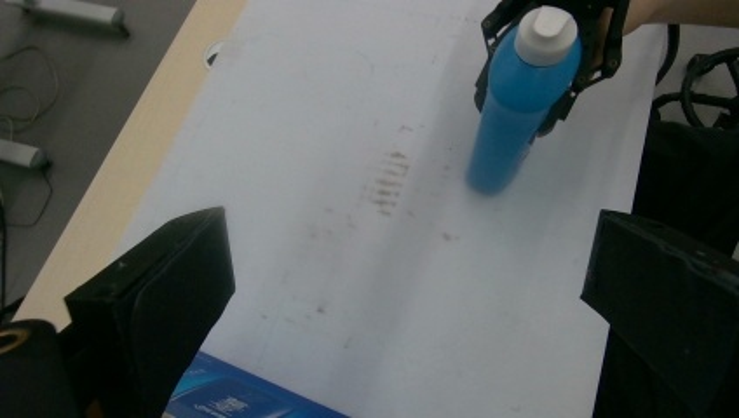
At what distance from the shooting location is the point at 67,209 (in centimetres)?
120.7

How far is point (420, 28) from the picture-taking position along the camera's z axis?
460mm

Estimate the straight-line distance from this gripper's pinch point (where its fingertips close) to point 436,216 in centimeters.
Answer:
28.3

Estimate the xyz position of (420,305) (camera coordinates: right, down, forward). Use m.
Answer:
(0.049, 0.093, 0.366)

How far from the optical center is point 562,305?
1.156 ft

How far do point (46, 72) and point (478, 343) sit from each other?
5.844ft

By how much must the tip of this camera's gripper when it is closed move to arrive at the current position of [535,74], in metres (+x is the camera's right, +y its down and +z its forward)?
(0.093, -0.091, 0.118)

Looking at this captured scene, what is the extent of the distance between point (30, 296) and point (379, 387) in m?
0.41

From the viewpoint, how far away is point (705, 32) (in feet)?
3.78

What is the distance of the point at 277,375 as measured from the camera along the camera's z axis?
36.1cm

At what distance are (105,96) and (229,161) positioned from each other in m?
1.23

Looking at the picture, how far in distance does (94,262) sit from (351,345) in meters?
0.32

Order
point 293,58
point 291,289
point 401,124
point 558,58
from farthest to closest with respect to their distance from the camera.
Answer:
point 293,58
point 401,124
point 291,289
point 558,58

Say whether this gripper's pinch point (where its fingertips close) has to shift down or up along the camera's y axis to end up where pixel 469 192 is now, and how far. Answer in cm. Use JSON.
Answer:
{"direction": "up", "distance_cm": 2.5}

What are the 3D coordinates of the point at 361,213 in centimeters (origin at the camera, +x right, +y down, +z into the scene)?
(-0.9, 0.4, 40.0)

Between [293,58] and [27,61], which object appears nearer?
[293,58]

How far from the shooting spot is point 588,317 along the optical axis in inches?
13.67

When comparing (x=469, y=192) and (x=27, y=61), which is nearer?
(x=469, y=192)

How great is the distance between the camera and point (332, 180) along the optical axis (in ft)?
1.36

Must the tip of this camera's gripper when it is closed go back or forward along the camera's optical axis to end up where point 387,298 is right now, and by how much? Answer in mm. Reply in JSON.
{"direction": "forward", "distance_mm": 258}

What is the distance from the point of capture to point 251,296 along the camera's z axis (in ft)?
1.27

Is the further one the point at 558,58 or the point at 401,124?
the point at 401,124

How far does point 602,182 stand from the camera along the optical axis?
0.38 metres

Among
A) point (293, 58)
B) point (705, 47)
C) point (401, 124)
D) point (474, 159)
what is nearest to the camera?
point (474, 159)

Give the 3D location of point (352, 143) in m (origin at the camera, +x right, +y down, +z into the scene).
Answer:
(-0.019, -0.074, 0.425)

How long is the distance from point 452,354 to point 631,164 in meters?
0.27

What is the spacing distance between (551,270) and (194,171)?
1.309ft
